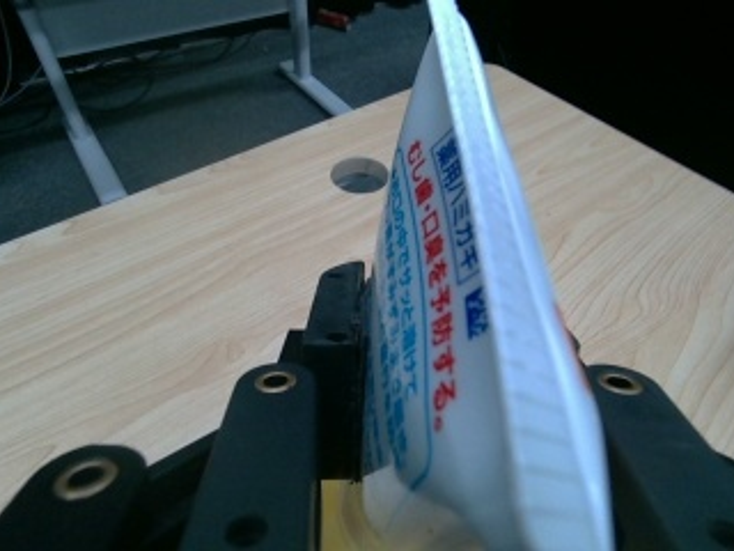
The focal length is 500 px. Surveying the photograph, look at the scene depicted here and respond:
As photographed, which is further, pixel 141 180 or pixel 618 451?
pixel 141 180

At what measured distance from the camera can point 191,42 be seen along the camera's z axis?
1.874 meters

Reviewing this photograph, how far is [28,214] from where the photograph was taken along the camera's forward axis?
1.277m

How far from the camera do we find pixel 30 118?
5.076 ft

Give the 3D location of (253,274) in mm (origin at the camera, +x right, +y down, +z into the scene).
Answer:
(-79, -1, 348)

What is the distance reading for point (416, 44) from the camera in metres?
2.020

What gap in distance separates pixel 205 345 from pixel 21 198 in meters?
1.314

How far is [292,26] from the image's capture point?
1.612m

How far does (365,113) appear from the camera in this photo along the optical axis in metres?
0.487

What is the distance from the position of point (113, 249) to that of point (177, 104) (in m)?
1.449

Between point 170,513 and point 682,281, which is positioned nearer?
point 170,513

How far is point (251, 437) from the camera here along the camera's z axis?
2.57 inches

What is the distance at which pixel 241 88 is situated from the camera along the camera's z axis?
1.711 metres

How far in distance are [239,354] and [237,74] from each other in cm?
169.5

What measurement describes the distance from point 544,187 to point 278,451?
407 mm

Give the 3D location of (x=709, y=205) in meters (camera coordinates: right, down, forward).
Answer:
(0.290, -0.059, 0.416)

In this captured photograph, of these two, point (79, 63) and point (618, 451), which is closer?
point (618, 451)

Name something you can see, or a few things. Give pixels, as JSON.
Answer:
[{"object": "tube", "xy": [457, 334]}]
